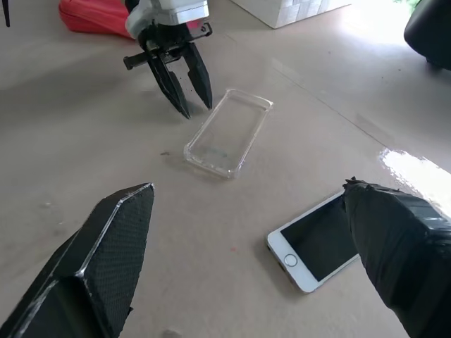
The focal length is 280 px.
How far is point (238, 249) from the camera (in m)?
0.23
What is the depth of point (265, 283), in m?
0.22
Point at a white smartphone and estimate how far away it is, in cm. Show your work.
Pixel: (312, 246)
Edges: (302, 214), (337, 272)
Span in pixels = sqrt((337 - 302)^2 + (272 - 214)^2) = 68 px
Real span ≈ 5.4 cm
Distance from the camera = focal length * real span / span in pixels = 280 * 5.4 / 68 = 22.2 cm
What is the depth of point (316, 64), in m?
0.40
